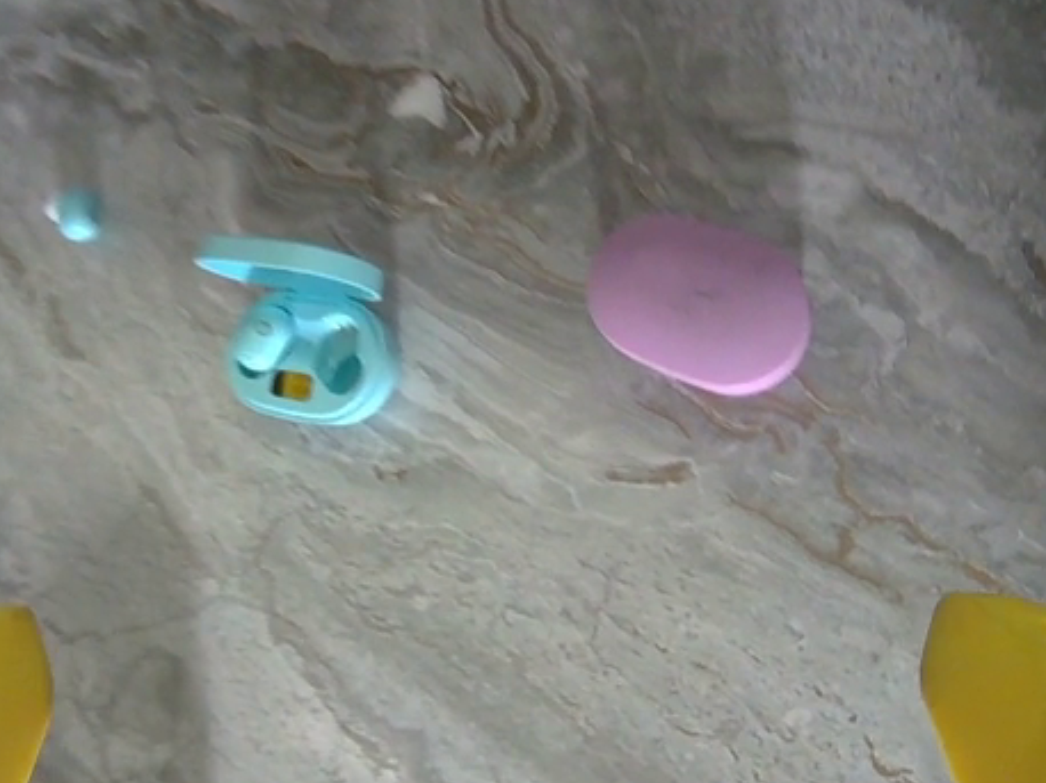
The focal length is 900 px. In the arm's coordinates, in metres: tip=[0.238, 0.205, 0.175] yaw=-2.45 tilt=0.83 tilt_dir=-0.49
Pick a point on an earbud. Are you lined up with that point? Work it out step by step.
Earbud: at (263, 338)
Spot straight below the gripper: (724, 609)
Error right in the picture ≈ -0.129 m
Error up in the picture ≈ 0.083 m
Picture right, in the arm's axes = (cos(yaw), sin(yaw)) = (cos(-2.45), sin(-2.45)) = (-0.770, -0.638)
Picture up, in the arm's axes = (-sin(yaw), cos(yaw)) = (0.638, -0.770)
Move = error right * picture right + error up * picture up = -0.129 * (-0.770, -0.638) + 0.083 * (0.638, -0.770) = (0.152, 0.018) m
Target = tip + move = (0.238, 0.205) + (0.152, 0.018) = (0.390, 0.223) m
Length of the move = sqrt(0.152^2 + 0.018^2) = 0.153 m
Lined up (within 0.02 m)? 0.153 >= 0.02, so no
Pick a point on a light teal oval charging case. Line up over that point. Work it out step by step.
Light teal oval charging case: at (309, 352)
Spot straight below the gripper: (724, 609)
Error right in the picture ≈ -0.116 m
Error up in the picture ≈ 0.079 m
Picture right, in the arm's axes = (cos(yaw), sin(yaw)) = (cos(-2.45), sin(-2.45)) = (-0.770, -0.638)
Picture up, in the arm's axes = (-sin(yaw), cos(yaw)) = (0.638, -0.770)
Move = error right * picture right + error up * picture up = -0.116 * (-0.770, -0.638) + 0.079 * (0.638, -0.770) = (0.140, 0.013) m
Target = tip + move = (0.238, 0.205) + (0.140, 0.013) = (0.378, 0.218) m
Length of the move = sqrt(0.140^2 + 0.013^2) = 0.141 m
Lined up before the move (within 0.02 m)? 0.141 >= 0.02, so no
